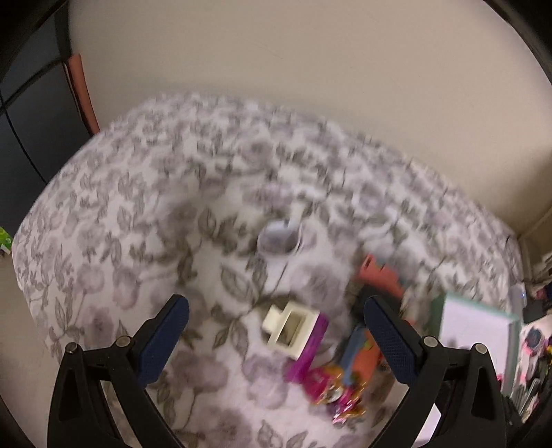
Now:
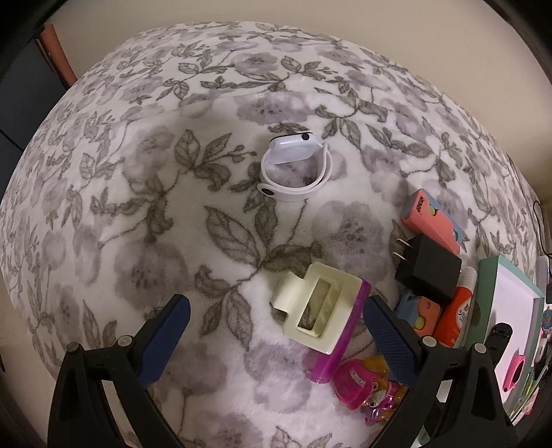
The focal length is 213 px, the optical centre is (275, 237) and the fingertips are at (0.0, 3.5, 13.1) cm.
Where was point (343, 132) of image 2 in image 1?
[317, 213]
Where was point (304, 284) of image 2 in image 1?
[282, 315]
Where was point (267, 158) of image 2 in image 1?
[261, 236]
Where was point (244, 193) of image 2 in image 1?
[246, 258]
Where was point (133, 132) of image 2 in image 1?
[164, 203]
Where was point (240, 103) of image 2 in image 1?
[244, 191]
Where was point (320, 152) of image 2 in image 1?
[296, 232]
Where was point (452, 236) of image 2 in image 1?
[396, 285]
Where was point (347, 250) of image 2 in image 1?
[313, 297]
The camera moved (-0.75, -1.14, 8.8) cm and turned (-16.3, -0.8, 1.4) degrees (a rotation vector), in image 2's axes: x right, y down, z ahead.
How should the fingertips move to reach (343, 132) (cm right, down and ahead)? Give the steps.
Same point in image 1: (317, 213)
Lens distortion: too large to triangulate
Depth ≈ 18.6 cm
Right of the camera ≈ 6.8 cm
Down from the camera ≈ -10.4 cm
Offset = (right, down, depth) − fingertips = (6.8, -10.4, 18.6) − (0.0, 3.5, 13.1) = (6.8, -13.9, 5.5) cm
Would the fingertips close on that exact spot? no
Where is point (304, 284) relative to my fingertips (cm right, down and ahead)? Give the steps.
Same point in image 1: (282, 315)
Lens distortion: too large to triangulate
Depth ≈ 12.9 cm
Right of the camera = (x − centre x) × depth / focal length = (304 − 275) × 12.9 / 213 = 1.8 cm
Down from the camera = (y − centre y) × depth / focal length = (284 − 237) × 12.9 / 213 = 2.8 cm
Offset = (right, down, depth) − fingertips = (1.8, 2.8, 12.9) − (0.0, 3.5, 13.1) = (1.8, -0.7, -0.2) cm
Would the fingertips close on that exact spot? yes
